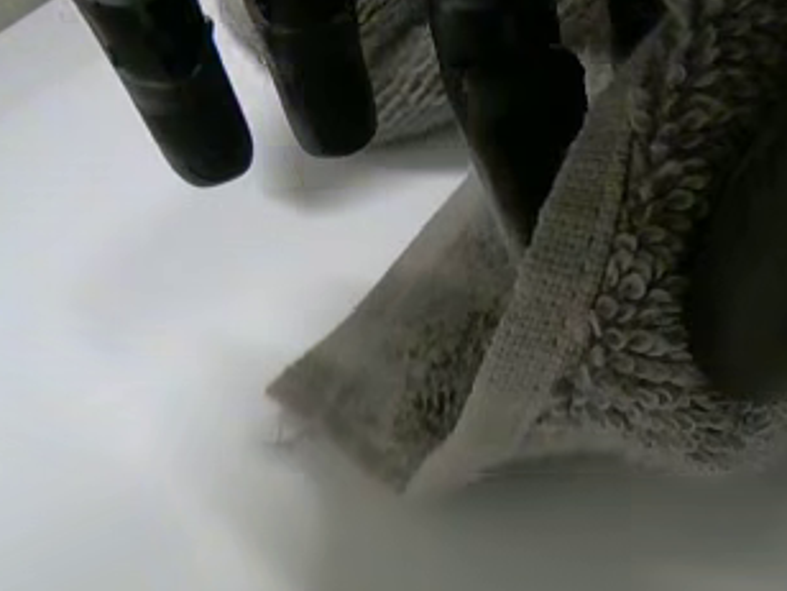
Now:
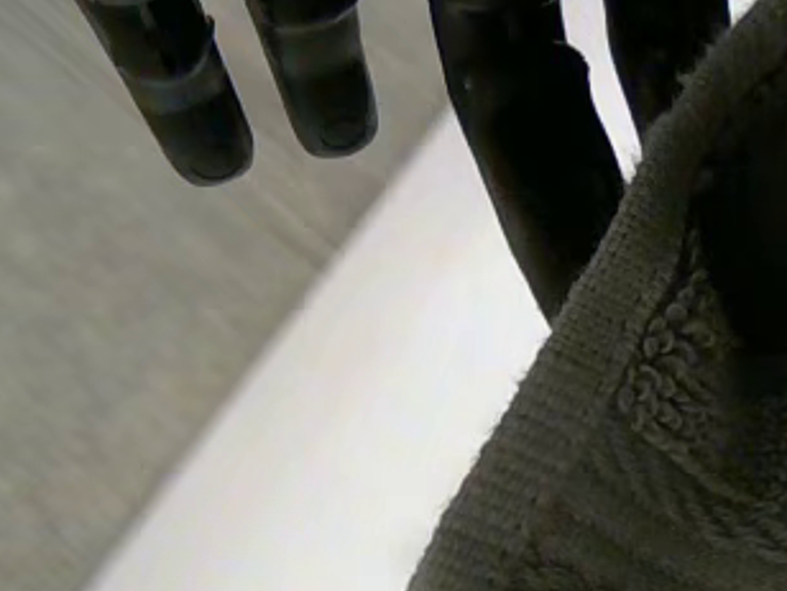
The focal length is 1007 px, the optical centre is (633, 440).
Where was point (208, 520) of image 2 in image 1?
out of view
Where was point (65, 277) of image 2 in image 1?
out of view
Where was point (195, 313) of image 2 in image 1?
out of view
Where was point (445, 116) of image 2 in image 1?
out of view
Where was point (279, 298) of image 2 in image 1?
out of view
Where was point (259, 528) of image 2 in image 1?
out of view
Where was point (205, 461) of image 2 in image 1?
out of view
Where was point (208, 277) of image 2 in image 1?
out of view
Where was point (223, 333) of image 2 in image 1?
out of view
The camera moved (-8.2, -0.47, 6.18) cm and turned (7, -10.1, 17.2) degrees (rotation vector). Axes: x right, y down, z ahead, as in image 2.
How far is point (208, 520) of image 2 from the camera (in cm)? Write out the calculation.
Same point in image 1: out of view, so can't triangulate
Depth by eye ~ 44.3 cm
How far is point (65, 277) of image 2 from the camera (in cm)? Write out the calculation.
Same point in image 1: out of view, so can't triangulate
Depth by eye ~ 48.9 cm
